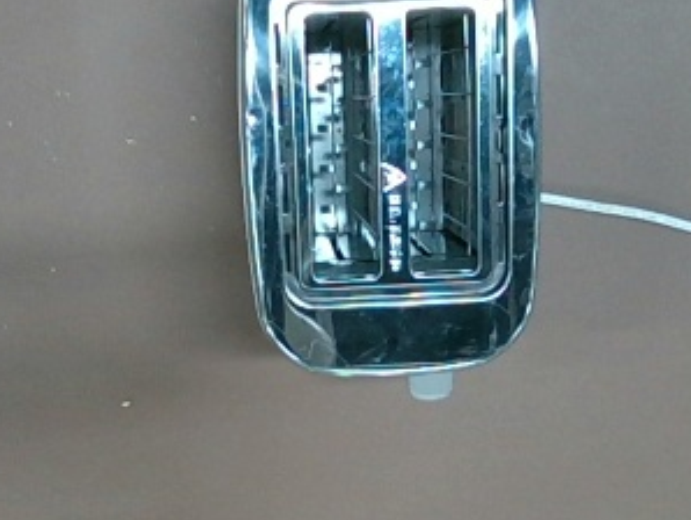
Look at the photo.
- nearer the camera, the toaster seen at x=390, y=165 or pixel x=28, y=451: The toaster seen at x=390, y=165.
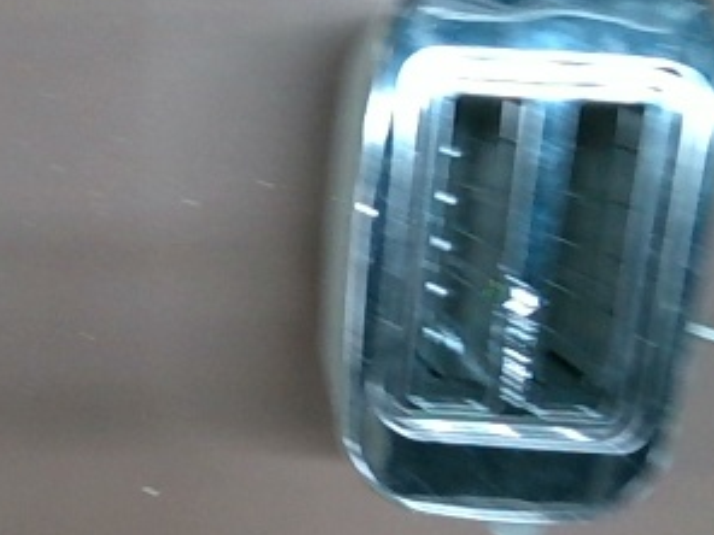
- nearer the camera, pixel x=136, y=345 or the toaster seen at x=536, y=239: The toaster seen at x=536, y=239.
